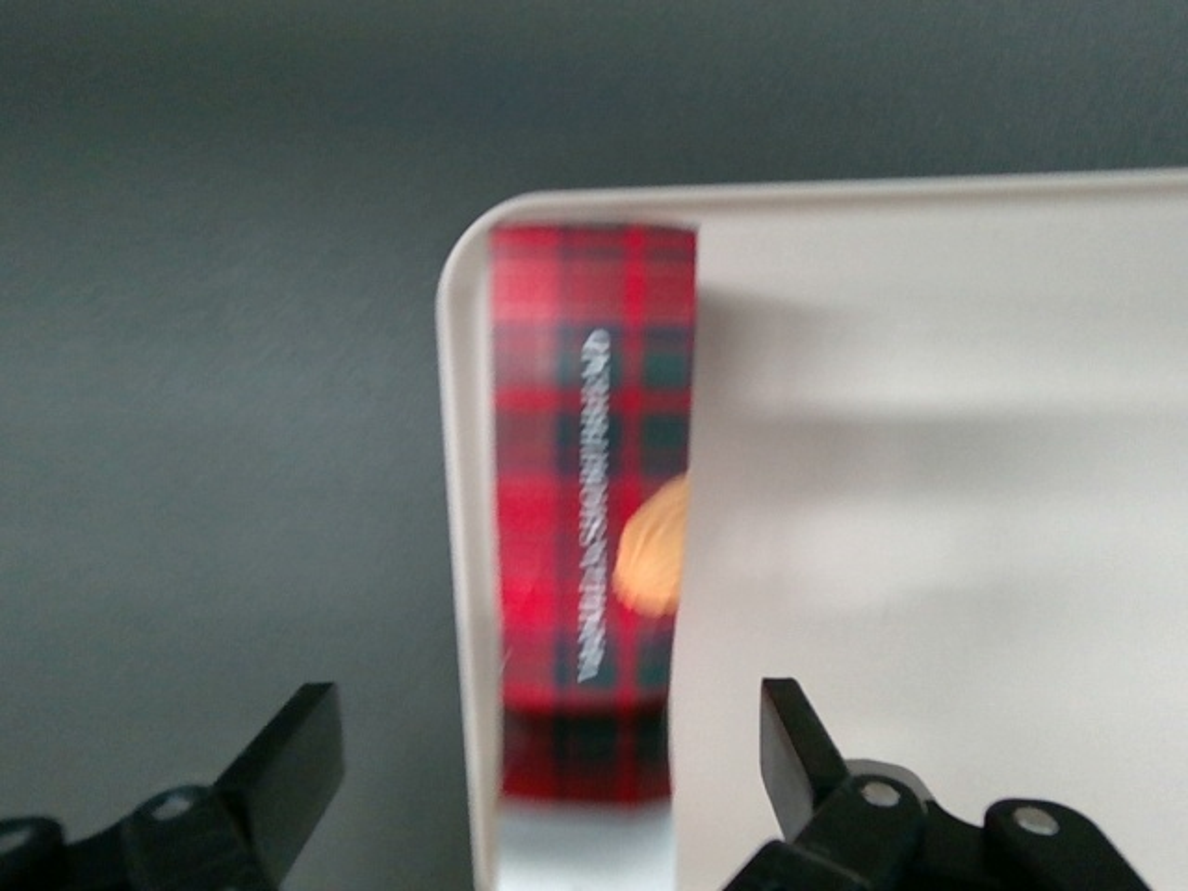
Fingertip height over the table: 0.09 metres
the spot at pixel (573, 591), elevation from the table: 0.10 metres
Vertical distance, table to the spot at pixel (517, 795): 0.11 metres
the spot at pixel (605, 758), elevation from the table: 0.11 metres
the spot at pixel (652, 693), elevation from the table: 0.10 metres
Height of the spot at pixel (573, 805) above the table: 0.11 metres
